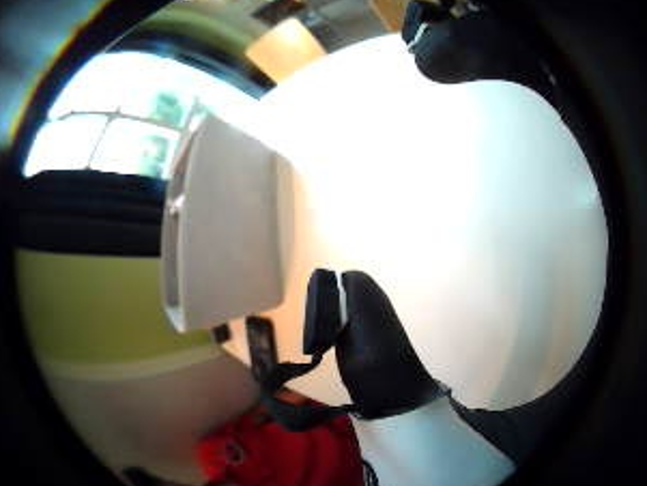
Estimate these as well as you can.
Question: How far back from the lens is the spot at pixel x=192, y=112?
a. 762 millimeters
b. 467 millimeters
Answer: a

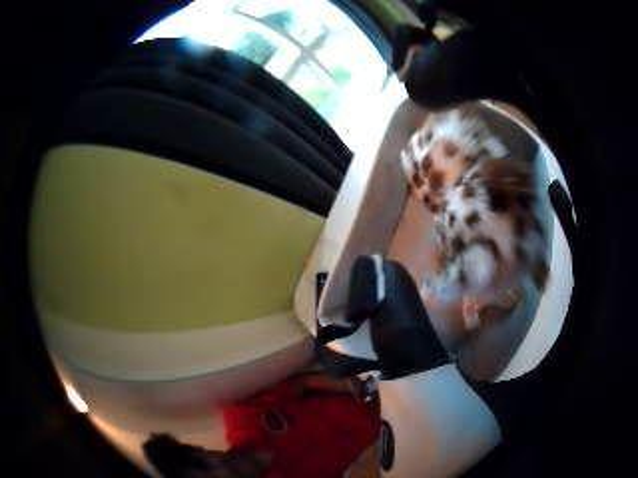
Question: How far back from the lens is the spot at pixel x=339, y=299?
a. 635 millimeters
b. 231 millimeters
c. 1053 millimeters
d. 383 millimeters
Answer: b

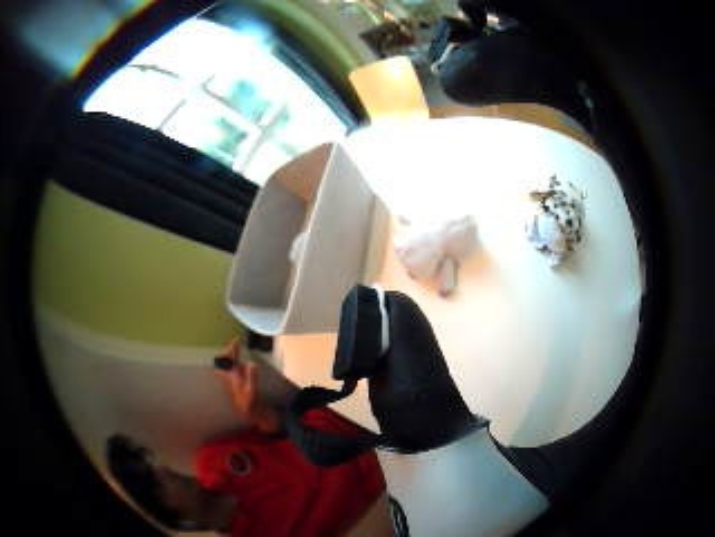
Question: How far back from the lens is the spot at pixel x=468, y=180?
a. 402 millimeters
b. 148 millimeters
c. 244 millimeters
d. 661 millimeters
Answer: c

